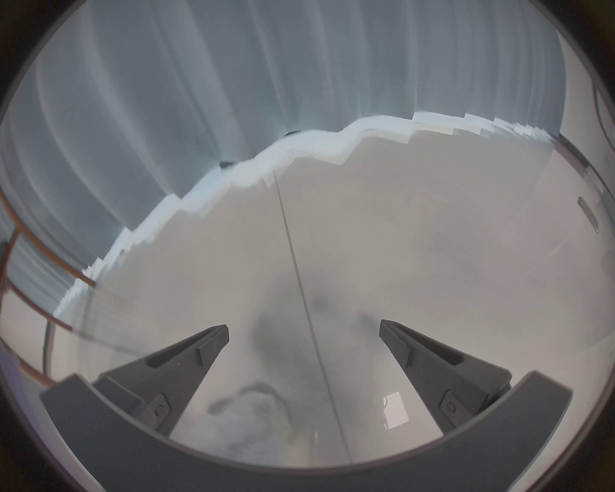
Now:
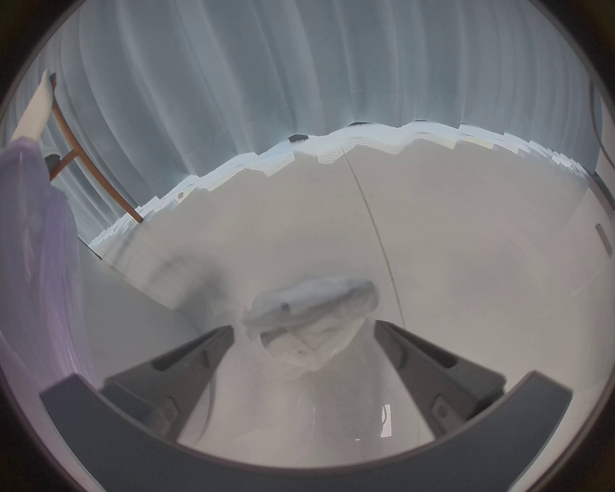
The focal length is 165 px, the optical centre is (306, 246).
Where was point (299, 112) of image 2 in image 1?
[219, 135]
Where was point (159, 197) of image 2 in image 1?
[102, 258]
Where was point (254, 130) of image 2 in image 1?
[171, 170]
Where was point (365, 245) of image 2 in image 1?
[291, 342]
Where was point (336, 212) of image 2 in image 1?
[257, 287]
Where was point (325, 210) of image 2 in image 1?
[245, 284]
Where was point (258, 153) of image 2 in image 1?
[181, 194]
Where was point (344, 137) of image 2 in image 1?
[277, 154]
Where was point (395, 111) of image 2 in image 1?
[333, 112]
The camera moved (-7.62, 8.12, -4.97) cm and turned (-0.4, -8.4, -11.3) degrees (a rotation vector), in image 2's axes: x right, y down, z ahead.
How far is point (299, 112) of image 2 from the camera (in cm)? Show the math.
Match in image 1: (219, 135)
Lens distortion: too large to triangulate
Estimated depth ≈ 36.3 cm
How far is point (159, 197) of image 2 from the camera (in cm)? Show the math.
Match in image 1: (102, 258)
Lens distortion: too large to triangulate
Estimated depth ≈ 44.8 cm
